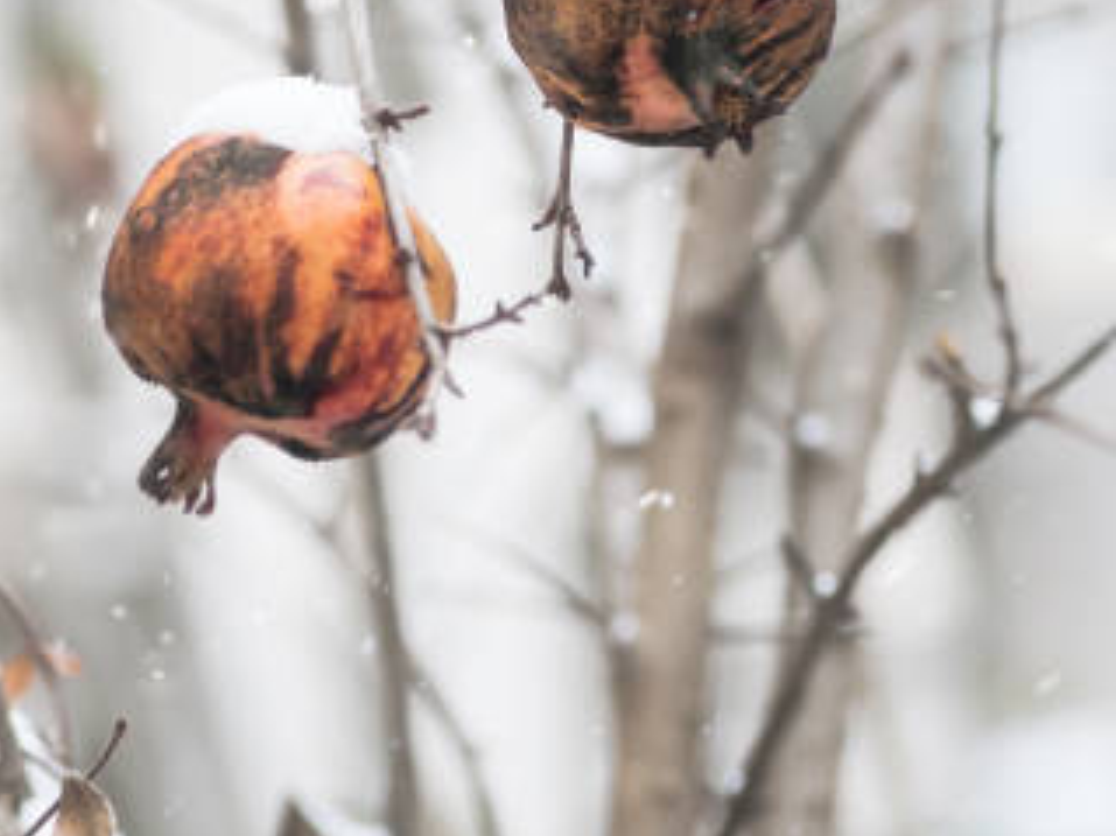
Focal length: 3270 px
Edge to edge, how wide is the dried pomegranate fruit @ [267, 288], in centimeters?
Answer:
That'd be about 7.3 centimeters.
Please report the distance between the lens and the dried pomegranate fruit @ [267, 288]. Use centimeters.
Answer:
The depth is 67.8 centimeters.
